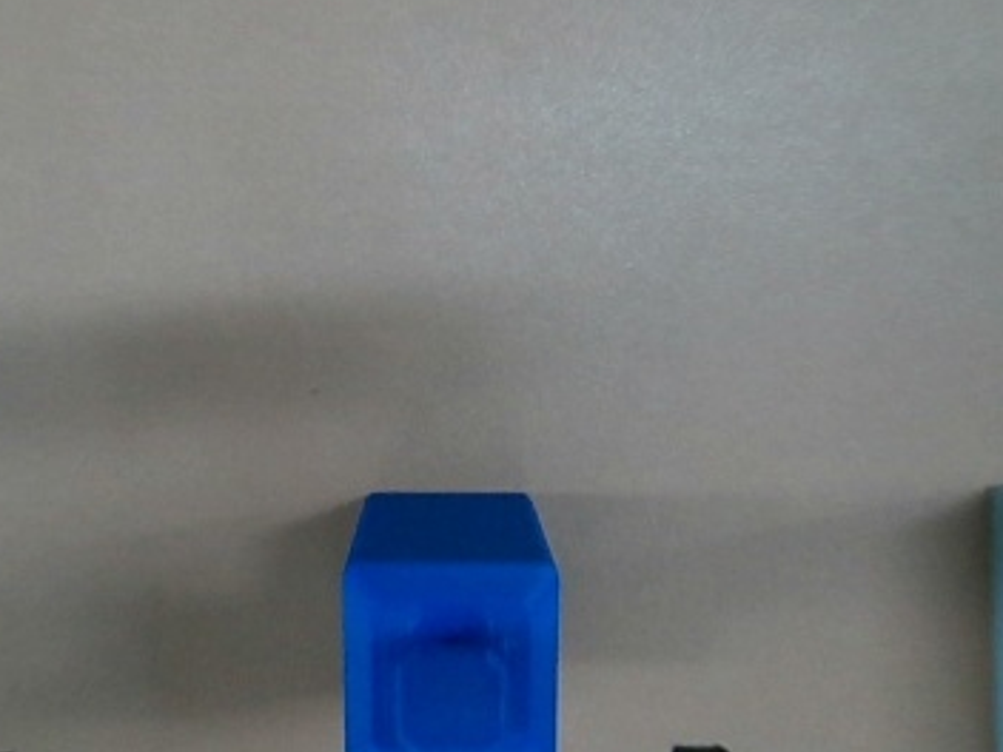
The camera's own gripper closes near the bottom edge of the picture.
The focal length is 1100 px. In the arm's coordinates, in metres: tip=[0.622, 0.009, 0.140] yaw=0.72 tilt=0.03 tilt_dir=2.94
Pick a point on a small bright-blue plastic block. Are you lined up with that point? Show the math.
Small bright-blue plastic block: pixel (448, 576)
Where the gripper would land: (388, 575)
Error right in the picture ≈ 0.013 m
Error up in the picture ≈ -0.001 m
Picture right, in the arm's axes = (cos(yaw), sin(yaw)) = (cos(0.72), sin(0.72)) = (0.752, 0.659)
Picture up, in the arm's axes = (-sin(yaw), cos(yaw)) = (-0.659, 0.752)
Move = error right * picture right + error up * picture up = 0.013 * (0.752, 0.659) + (-0.001) * (-0.659, 0.752) = (0.010, 0.008) m
New position = tip + move = (0.622, 0.009) + (0.010, 0.008) = (0.632, 0.017) m
Length of the move = sqrt(0.010^2 + 0.008^2) = 0.013 m
Lined up (within 0.02 m)? 0.013 < 0.02, so yes
